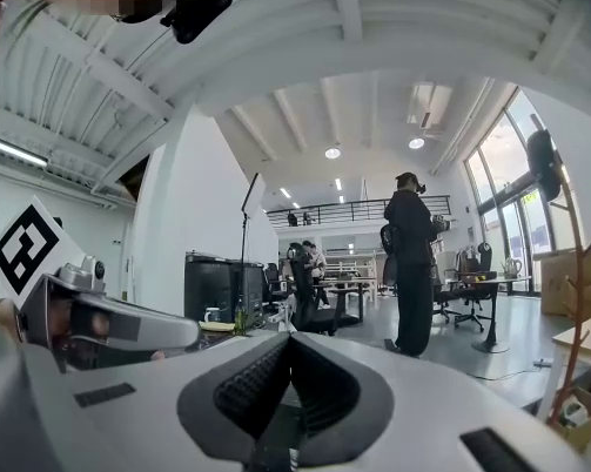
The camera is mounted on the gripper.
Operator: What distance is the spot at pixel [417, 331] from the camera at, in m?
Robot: approx. 1.129 m
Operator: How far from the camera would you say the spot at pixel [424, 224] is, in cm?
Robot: approx. 124.0 cm
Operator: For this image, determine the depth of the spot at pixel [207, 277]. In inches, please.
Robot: approx. 62.9 in
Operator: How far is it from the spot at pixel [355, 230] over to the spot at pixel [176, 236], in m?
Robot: approx. 5.556 m
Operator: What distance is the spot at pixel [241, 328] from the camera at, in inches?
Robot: approx. 33.2 in
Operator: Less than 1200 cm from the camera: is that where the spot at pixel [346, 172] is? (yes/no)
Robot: yes
